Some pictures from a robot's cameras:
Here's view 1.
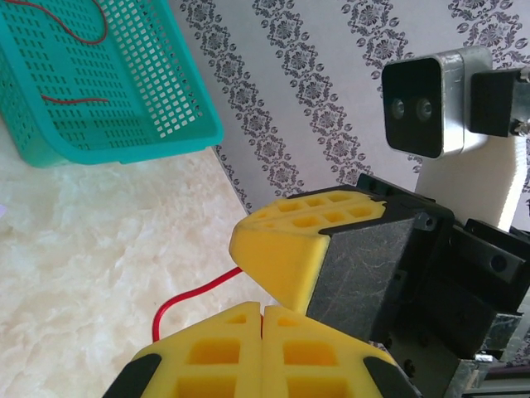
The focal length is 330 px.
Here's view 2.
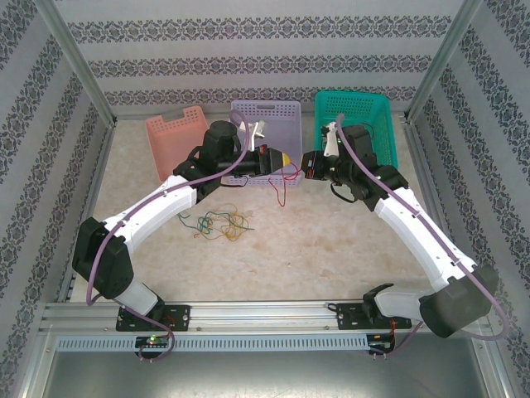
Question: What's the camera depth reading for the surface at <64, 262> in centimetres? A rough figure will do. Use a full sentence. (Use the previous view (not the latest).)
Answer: From where the picture was taken, the surface at <64, 262> is about 33 cm away.

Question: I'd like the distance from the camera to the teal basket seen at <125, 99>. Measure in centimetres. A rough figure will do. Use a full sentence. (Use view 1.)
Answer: Seen from the camera, the teal basket seen at <125, 99> lies at a depth of 48 cm.

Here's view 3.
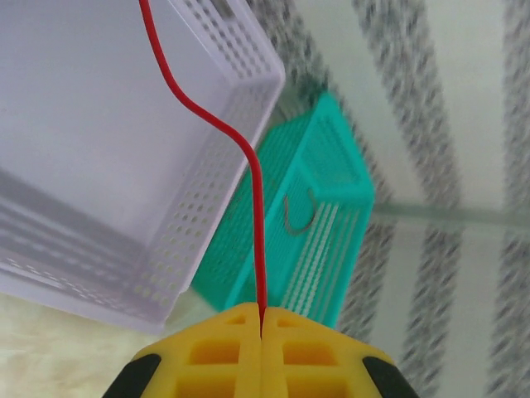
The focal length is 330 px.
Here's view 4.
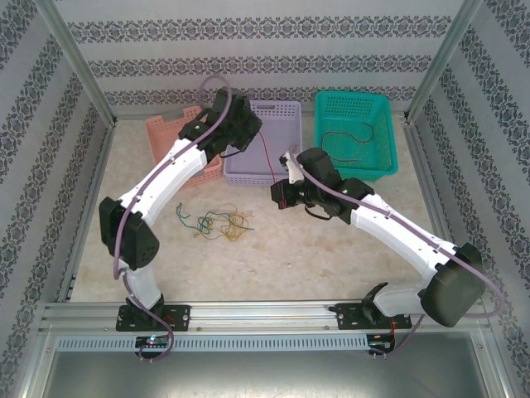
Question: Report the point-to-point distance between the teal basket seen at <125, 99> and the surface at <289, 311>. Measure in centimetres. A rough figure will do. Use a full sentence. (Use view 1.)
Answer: The distance from the teal basket seen at <125, 99> to the surface at <289, 311> is 48 cm.

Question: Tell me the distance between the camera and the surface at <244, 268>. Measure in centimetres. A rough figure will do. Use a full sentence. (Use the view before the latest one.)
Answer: The camera is separated from the surface at <244, 268> by 34 cm.

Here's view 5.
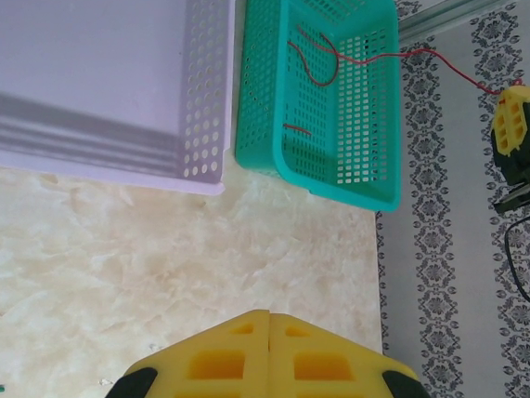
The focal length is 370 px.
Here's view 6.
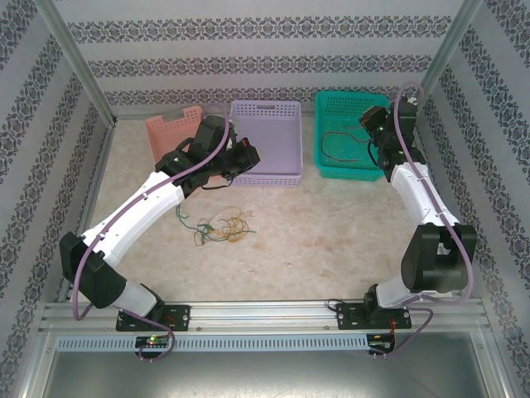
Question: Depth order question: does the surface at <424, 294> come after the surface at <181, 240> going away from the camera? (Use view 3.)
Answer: Yes

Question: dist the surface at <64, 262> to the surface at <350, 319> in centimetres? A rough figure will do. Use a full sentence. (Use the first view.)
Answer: The direct distance between the surface at <64, 262> and the surface at <350, 319> works out to 32 cm.

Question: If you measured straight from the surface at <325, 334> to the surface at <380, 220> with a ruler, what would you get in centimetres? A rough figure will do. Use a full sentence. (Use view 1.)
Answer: Between the surface at <325, 334> and the surface at <380, 220>, the distance is 6 cm.

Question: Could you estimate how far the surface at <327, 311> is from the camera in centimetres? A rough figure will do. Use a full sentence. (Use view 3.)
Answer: The surface at <327, 311> lies at roughly 53 cm from the camera.

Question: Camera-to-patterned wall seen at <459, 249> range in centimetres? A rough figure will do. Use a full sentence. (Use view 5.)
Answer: The photo places the patterned wall seen at <459, 249> at a depth of 64 cm.

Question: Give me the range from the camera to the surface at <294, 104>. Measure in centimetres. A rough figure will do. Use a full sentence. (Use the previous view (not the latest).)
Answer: Looking through the camera, the surface at <294, 104> is about 54 cm away.

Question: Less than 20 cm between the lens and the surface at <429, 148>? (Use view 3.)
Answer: No

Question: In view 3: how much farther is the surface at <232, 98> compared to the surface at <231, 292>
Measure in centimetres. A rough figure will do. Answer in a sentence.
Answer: The depth of the surface at <232, 98> minus the depth of the surface at <231, 292> comes out to 11 cm.

